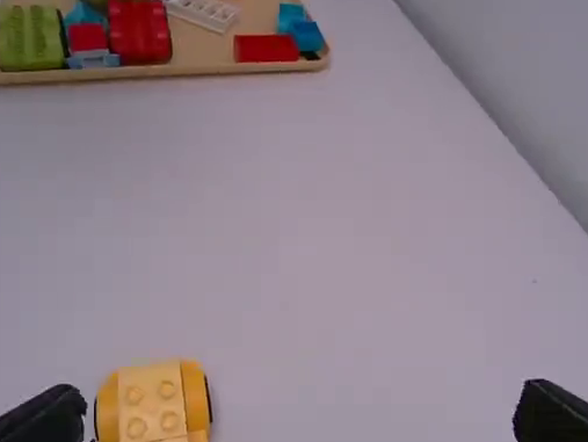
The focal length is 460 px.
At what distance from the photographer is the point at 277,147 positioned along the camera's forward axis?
0.422 m

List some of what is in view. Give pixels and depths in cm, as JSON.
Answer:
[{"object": "red block", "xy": [266, 48], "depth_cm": 49.2}, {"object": "wooden tray", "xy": [201, 53], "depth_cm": 49.6}, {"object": "taxi", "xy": [152, 422], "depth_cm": 22.1}]

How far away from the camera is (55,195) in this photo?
1.147 ft

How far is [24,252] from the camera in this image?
31.4 centimetres

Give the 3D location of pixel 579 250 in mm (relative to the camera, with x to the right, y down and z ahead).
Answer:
(256, 26, 400)

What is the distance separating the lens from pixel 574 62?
434mm

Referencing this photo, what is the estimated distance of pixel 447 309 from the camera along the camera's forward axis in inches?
13.22

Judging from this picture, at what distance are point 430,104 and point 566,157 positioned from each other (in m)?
0.148

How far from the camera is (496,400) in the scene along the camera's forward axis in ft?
0.965

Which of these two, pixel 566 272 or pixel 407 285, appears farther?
pixel 566 272

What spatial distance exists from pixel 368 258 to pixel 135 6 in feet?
1.196

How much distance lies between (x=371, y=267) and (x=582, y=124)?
0.867 ft

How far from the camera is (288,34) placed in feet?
1.666

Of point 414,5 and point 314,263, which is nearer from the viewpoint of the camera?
point 314,263

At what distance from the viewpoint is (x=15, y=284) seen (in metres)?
0.298

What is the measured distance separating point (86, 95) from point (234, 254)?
0.742 ft

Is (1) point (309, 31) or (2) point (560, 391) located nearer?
(2) point (560, 391)

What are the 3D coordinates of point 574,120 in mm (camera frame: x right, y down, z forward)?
(273, -98, 440)
